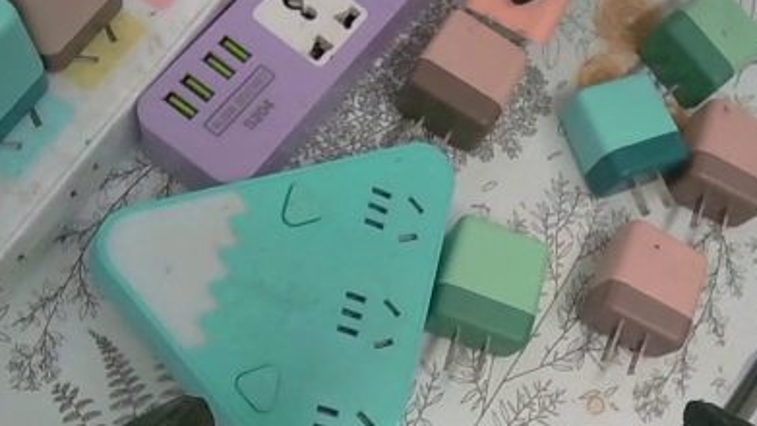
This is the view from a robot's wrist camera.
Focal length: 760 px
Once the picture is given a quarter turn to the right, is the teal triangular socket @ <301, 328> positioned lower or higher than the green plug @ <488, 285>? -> higher
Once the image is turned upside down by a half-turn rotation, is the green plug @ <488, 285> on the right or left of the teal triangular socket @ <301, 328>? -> left
